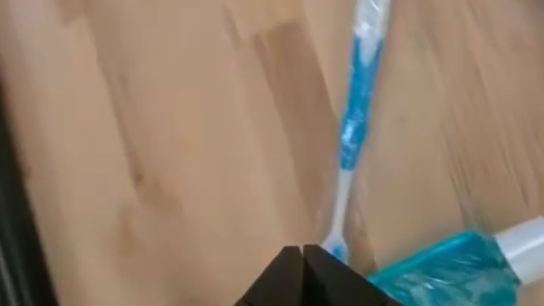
range the white cap seen at 534,250 to point 215,68: 0.174 m
viewer distance to the white cap seen at 534,250: 0.164 m
Euclidean distance point 42,33 to point 510,253: 0.299 m
additional distance point 408,253 beyond point 510,253: 0.034 m
more distant: point 516,206 or point 42,33: Point 42,33
